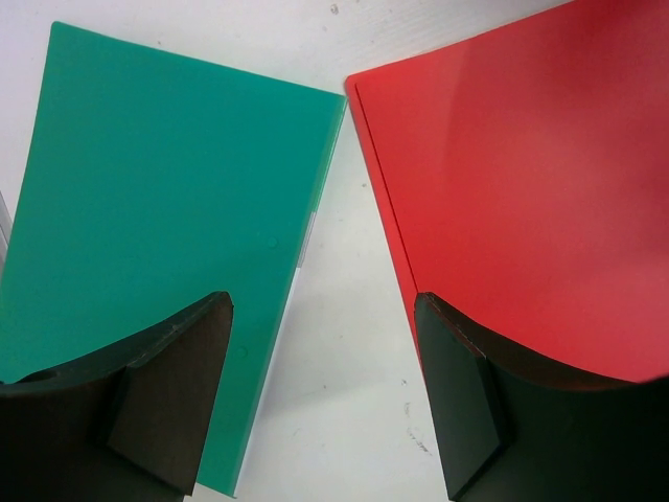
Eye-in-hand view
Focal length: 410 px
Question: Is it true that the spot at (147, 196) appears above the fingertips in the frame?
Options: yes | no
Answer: yes

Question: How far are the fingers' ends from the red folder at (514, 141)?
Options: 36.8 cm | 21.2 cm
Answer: 21.2 cm

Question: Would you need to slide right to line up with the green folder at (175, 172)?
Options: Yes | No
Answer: No

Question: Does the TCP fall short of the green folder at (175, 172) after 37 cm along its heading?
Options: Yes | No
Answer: No

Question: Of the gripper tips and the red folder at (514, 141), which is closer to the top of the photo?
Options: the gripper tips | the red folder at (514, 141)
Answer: the red folder at (514, 141)

